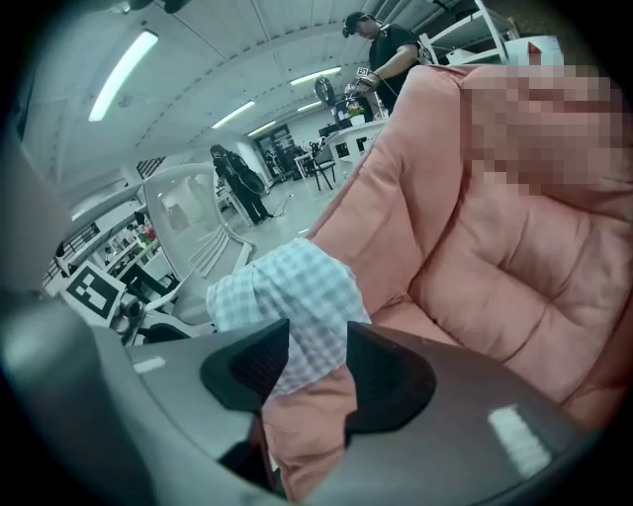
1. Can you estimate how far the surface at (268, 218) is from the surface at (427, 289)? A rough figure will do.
275 cm
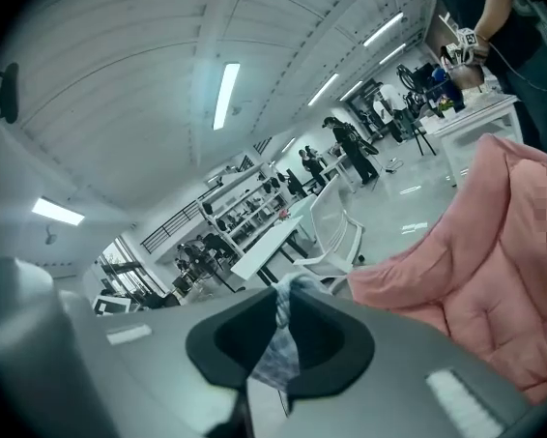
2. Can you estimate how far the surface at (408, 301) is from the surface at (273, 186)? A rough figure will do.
328 cm
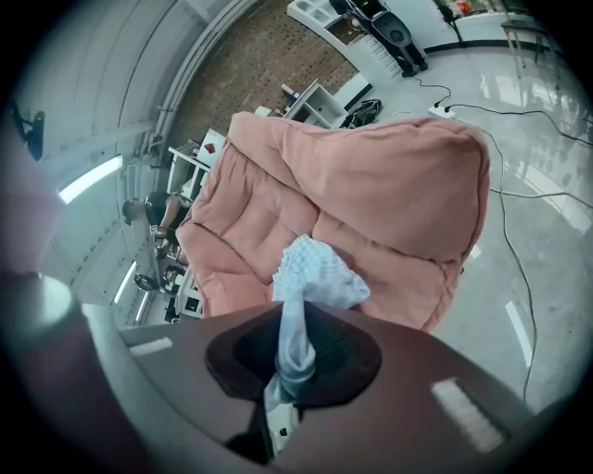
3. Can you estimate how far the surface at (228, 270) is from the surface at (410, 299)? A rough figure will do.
55 cm
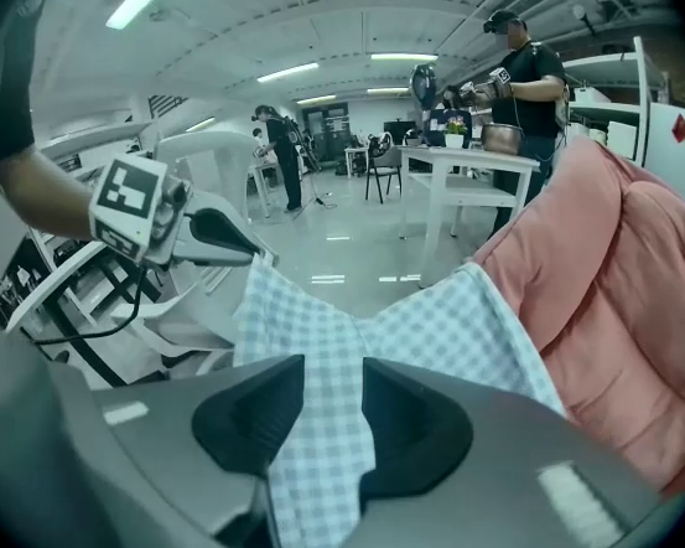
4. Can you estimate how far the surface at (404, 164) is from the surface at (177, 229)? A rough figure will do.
151 cm
